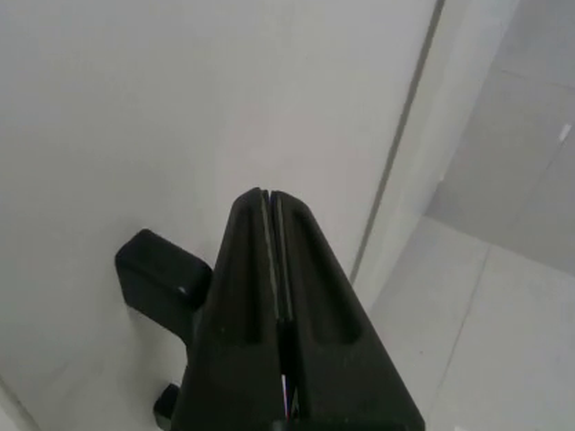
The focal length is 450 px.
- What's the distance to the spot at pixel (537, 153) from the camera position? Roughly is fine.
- 103 cm
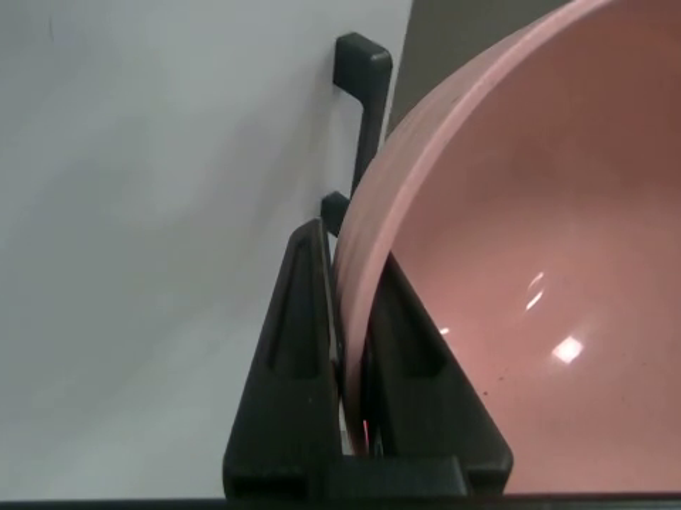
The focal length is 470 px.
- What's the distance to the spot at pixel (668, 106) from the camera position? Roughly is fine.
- 13 cm
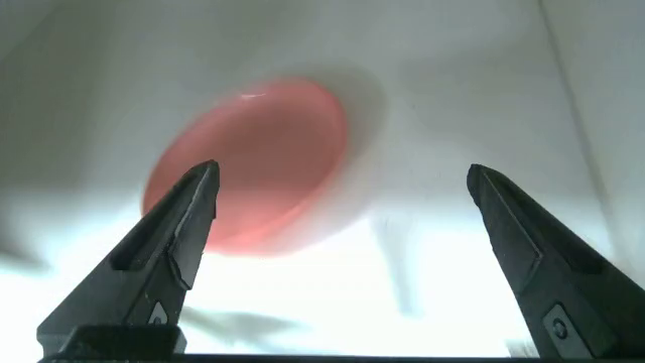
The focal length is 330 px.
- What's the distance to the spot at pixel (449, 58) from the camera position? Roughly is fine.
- 31 cm
